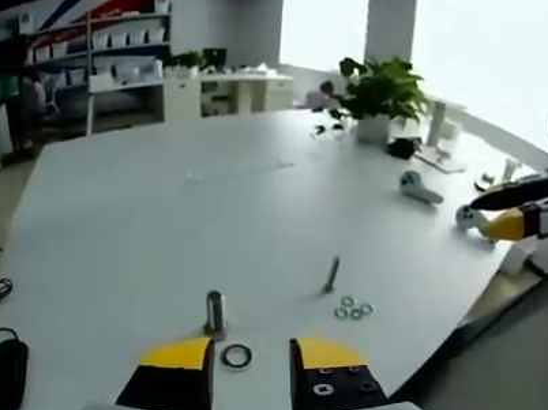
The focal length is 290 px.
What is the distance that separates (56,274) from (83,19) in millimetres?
5777

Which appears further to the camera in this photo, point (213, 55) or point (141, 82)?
point (213, 55)

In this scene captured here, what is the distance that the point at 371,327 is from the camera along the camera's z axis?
1.133 ft

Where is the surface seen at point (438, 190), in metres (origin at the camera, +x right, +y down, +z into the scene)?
(0.493, -0.047, 0.766)

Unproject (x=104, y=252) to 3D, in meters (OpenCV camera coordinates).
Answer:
(-0.280, 0.078, 0.416)

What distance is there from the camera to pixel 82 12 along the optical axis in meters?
3.577

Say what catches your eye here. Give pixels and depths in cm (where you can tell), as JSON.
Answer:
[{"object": "dark ring-shaped washer", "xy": [236, 356]}, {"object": "potted green plant", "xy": [378, 98], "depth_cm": 94.7}, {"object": "rings", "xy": [352, 311]}]

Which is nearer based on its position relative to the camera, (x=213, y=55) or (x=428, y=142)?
(x=428, y=142)

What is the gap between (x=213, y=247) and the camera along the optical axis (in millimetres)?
463

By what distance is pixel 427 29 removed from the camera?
2142 millimetres

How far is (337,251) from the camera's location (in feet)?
1.579

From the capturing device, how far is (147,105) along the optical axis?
15.131 ft

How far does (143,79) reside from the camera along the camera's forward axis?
2.714 m

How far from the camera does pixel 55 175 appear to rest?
0.651 metres

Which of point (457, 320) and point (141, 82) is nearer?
point (457, 320)

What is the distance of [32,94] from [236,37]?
3.917 meters

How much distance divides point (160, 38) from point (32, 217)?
5191 millimetres

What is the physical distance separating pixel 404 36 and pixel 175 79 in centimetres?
238.6
